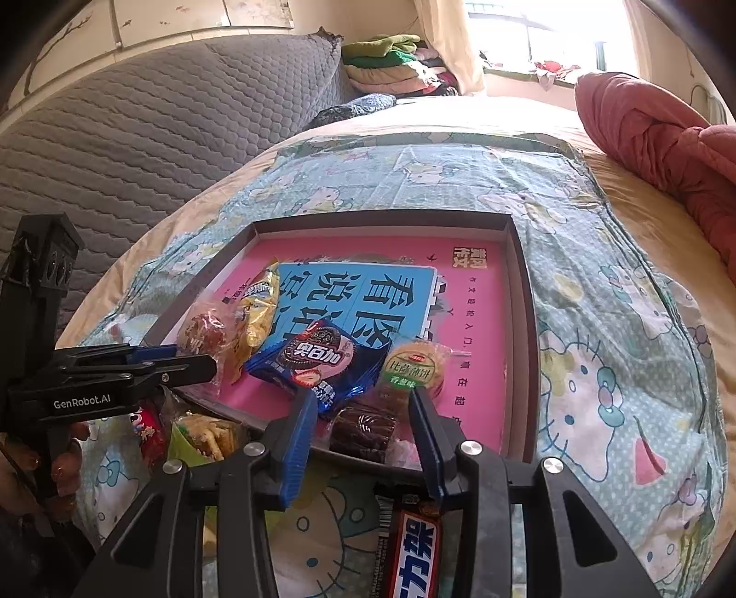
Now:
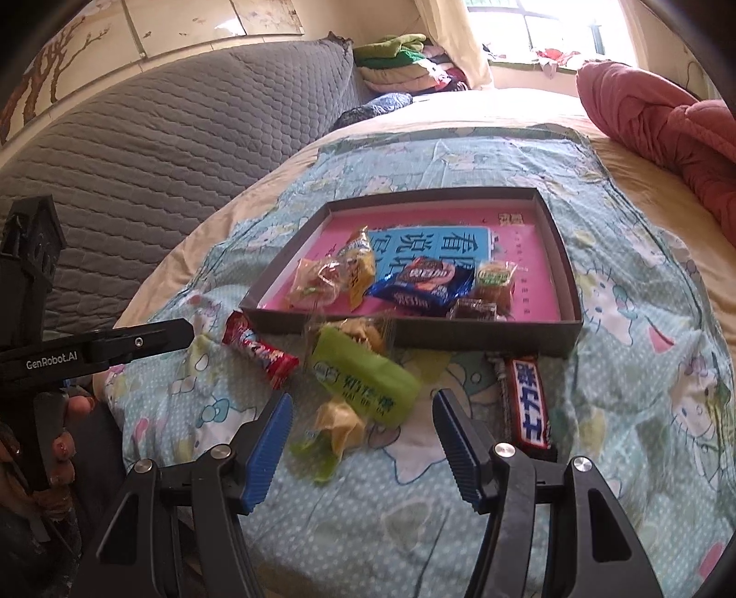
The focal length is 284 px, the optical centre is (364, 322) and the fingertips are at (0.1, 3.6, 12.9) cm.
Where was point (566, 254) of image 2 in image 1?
[535, 324]
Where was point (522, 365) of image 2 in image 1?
[416, 524]
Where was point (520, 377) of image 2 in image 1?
[408, 541]
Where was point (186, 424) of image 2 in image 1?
[91, 476]
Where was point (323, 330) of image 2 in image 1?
[173, 427]
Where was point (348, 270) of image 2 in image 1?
[235, 328]
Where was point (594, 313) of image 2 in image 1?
[561, 428]
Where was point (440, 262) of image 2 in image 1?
[340, 336]
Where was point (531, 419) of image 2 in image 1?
[409, 597]
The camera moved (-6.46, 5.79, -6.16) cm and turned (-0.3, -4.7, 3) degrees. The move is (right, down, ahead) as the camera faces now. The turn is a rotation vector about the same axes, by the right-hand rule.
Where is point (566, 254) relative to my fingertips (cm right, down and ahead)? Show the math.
Match in image 1: (535, 324)
Lens distortion: too large to triangulate
Estimated depth ≈ 18.6 cm
Right of the camera ≈ 16.7 cm
Down from the camera ≈ -5.6 cm
From the fingertips = (right, down, depth) - fingertips = (16.7, -5.6, 18.6) - (0.1, 3.6, 12.9) = (16.6, -9.2, 5.7) cm
Between the fingers? no
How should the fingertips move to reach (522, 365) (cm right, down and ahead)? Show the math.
Match in image 1: (416, 524)
Lens distortion: too large to triangulate
Estimated depth ≈ 15.9 cm
Right of the camera ≈ 10.0 cm
Down from the camera ≈ 2.8 cm
From the fingertips = (right, down, depth) - fingertips = (10.0, 2.8, 15.9) - (0.1, 3.6, 12.9) = (9.9, -0.8, 3.0) cm
Between the fingers? no
